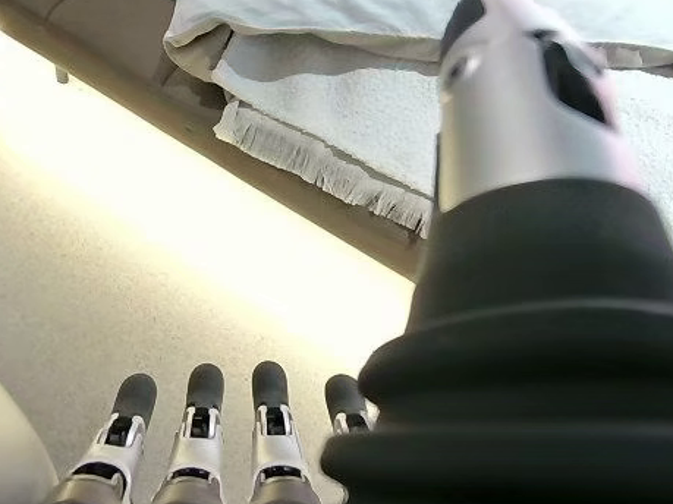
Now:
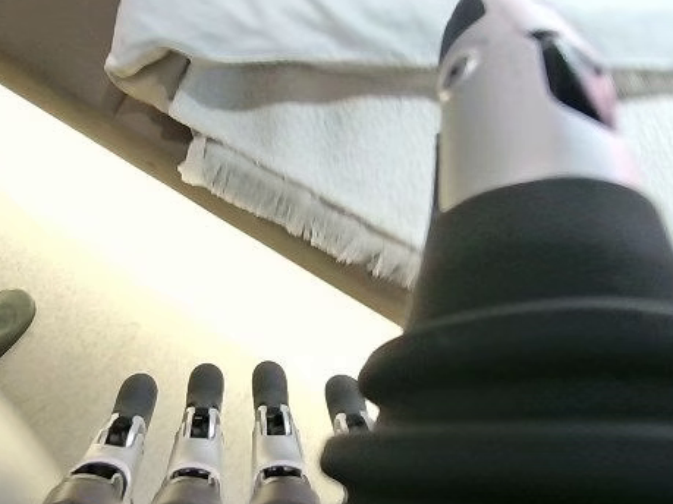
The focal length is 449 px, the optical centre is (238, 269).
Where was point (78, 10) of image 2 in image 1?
[135, 8]
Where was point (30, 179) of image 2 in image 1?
[75, 153]
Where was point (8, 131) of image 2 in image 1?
[58, 114]
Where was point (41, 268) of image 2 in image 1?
[83, 224]
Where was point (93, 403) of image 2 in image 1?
[126, 335]
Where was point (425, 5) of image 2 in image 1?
out of view
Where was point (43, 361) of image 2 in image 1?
[82, 298]
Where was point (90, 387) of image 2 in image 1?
[124, 321]
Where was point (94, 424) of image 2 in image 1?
[127, 353]
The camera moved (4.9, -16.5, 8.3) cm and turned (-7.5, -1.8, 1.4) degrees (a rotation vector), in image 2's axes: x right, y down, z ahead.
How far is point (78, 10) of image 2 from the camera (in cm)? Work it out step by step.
In image 1: (135, 8)
Lens distortion: small
With the camera's turn undone = (135, 8) rotated by (7.5, 1.8, -1.4) degrees = (133, -72)
Parallax in y = -72 - 10 = -82 px
Pixels from centre = -72 - 269 = -341 px
Depth = (focal length * move down - pixels from centre * move ahead) / parallax = (449 * (-16.5) - (-341) * 8.3) / (-82) = (-7408.5 - (-2830.3)) / (-82) = -4578.2 / (-82) = 55.8 cm
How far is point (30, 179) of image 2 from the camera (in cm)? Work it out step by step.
In image 1: (75, 153)
Lens distortion: small
With the camera's turn undone = (75, 153) rotated by (7.5, 1.8, -1.4) degrees = (81, 94)
Parallax in y = 94 - 179 = -85 px
Pixels from centre = 94 - 269 = -175 px
Depth = (focal length * move down - pixels from centre * move ahead) / parallax = (449 * (-16.5) - (-175) * 8.3) / (-85) = (-7408.5 - (-1452.5)) / (-85) = -5956 / (-85) = 70.1 cm
